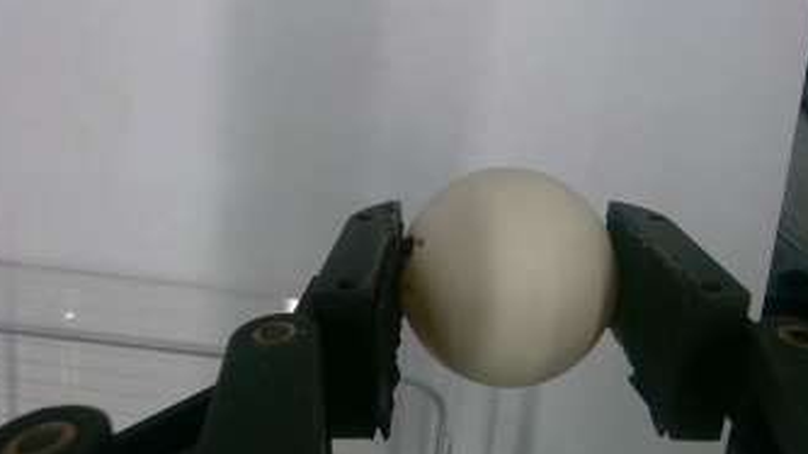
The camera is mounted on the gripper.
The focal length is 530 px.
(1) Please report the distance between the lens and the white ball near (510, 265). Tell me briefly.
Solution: The white ball near (510, 265) lies at roughly 0.076 m from the camera.
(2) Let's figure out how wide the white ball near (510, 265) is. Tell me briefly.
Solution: In reality, the white ball near (510, 265) is 0.034 m wide.
